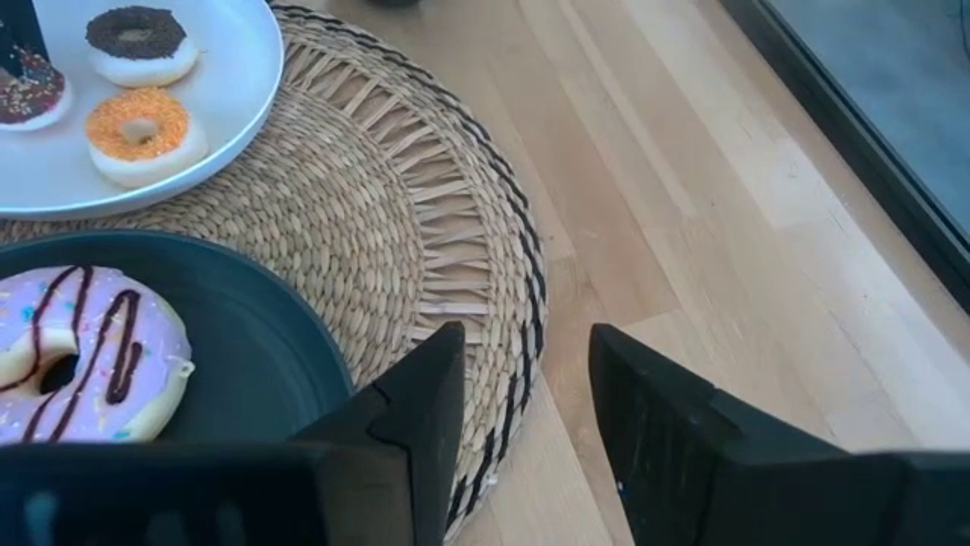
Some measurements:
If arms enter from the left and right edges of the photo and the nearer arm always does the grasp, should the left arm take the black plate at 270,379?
yes
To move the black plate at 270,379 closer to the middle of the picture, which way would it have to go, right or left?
right
